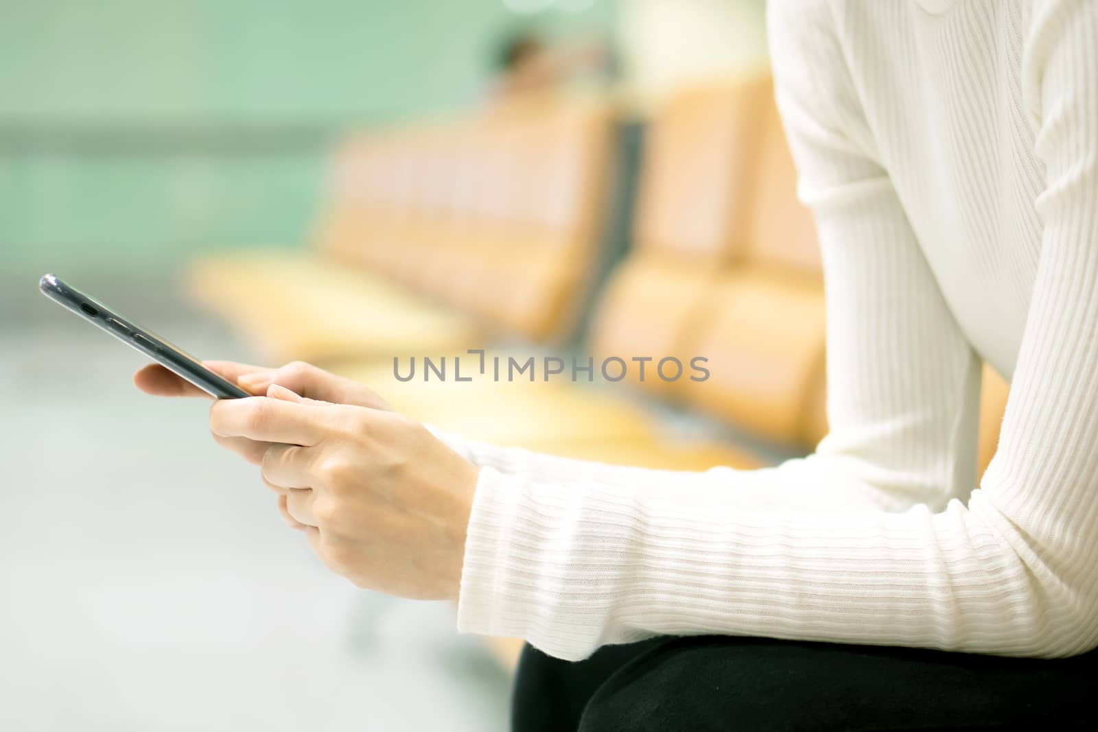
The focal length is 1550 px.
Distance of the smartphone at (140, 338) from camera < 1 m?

yes

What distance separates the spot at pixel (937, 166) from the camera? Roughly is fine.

87 cm

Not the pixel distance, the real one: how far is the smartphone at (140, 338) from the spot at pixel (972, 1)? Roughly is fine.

47 cm

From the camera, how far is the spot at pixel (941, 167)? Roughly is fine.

86 cm

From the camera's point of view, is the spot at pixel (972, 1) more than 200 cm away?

no

